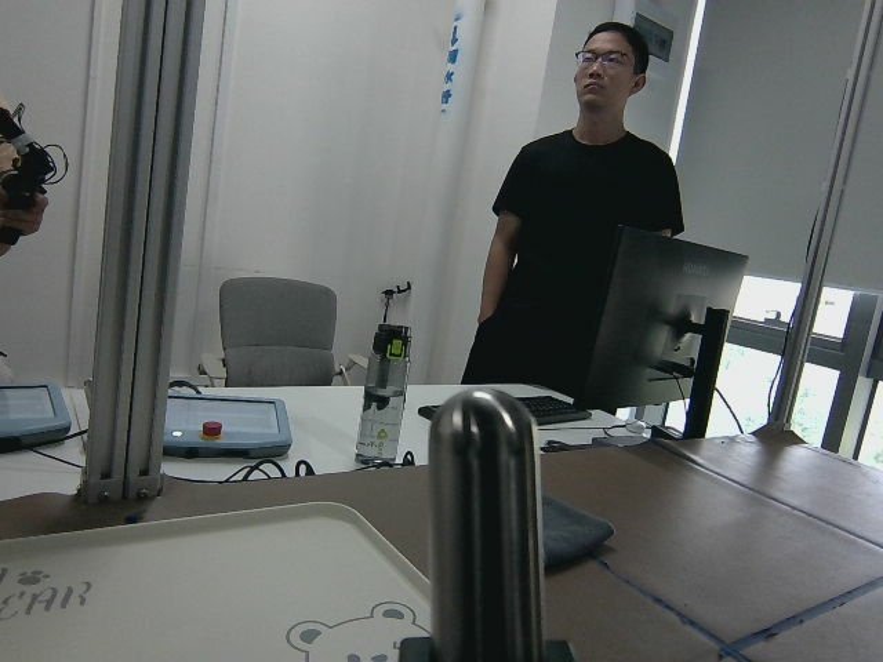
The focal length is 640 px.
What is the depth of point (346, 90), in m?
2.61
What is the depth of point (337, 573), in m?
0.54
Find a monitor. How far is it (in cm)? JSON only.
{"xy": [672, 288], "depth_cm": 119.8}
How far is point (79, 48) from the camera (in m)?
2.11
